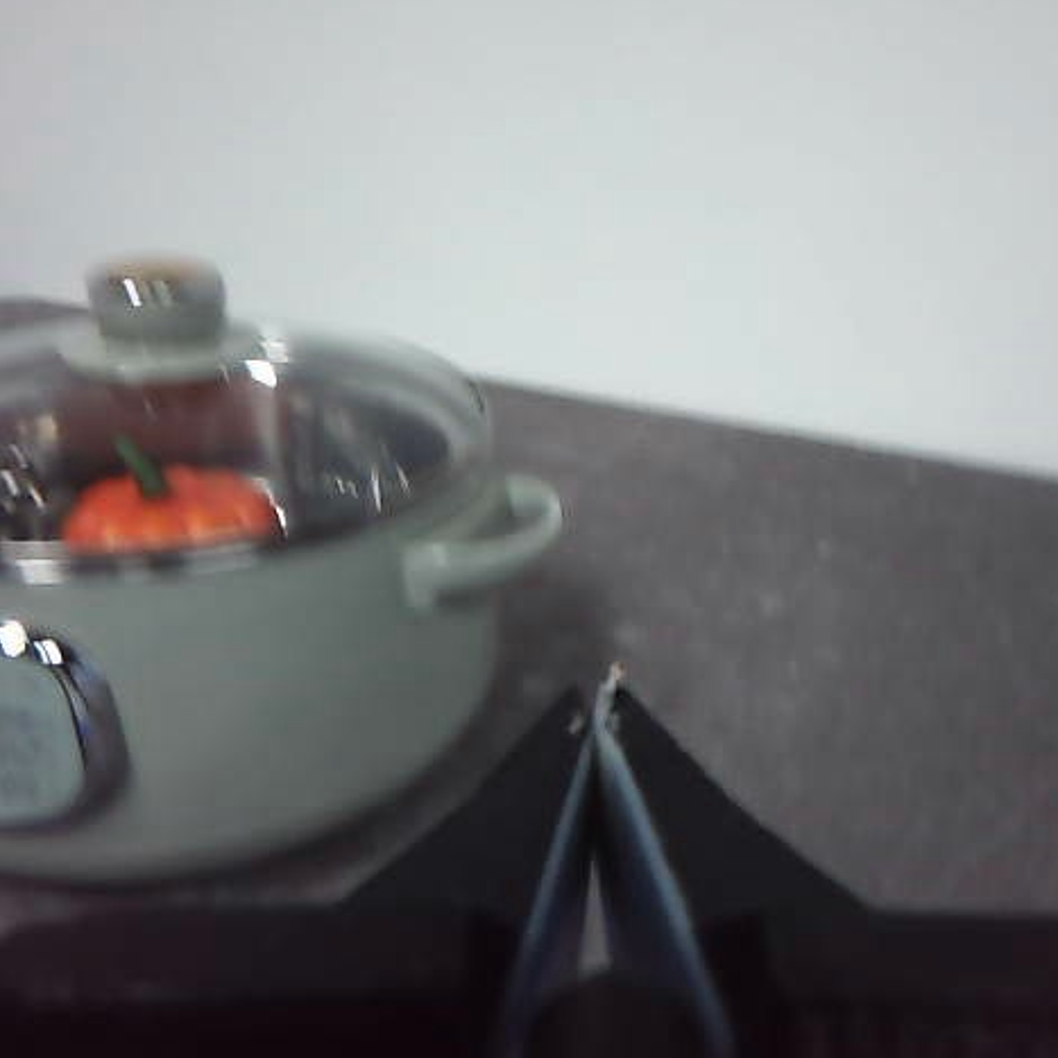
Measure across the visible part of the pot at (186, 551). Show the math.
Physical size: about 20.5 cm
Edges: (204, 268), (211, 863)
Size in pixels = sqrt((211 - 204)^2 + (863 - 268)^2) = 595 px
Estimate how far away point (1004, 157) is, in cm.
69.2
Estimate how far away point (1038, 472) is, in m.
0.761
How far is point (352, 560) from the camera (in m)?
0.322
